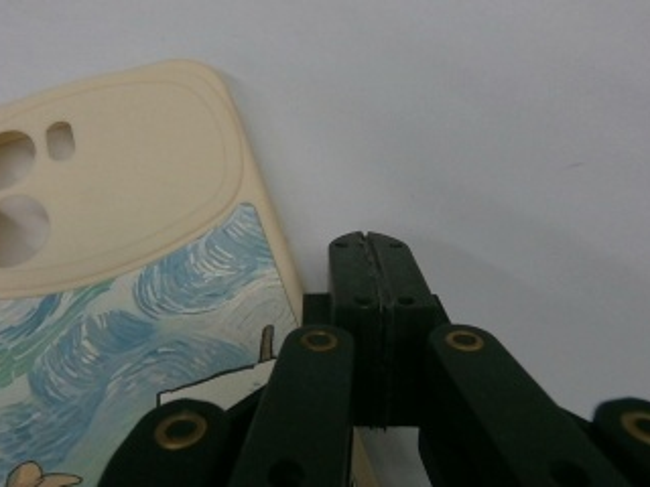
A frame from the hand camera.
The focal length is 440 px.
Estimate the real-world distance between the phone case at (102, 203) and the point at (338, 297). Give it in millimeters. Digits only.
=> 70
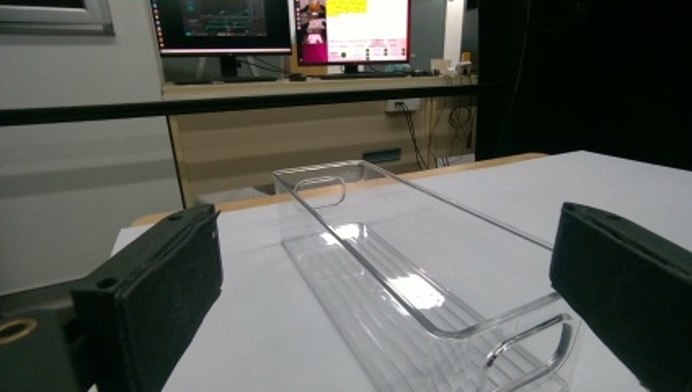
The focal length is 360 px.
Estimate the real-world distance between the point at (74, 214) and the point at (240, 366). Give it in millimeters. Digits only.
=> 1390
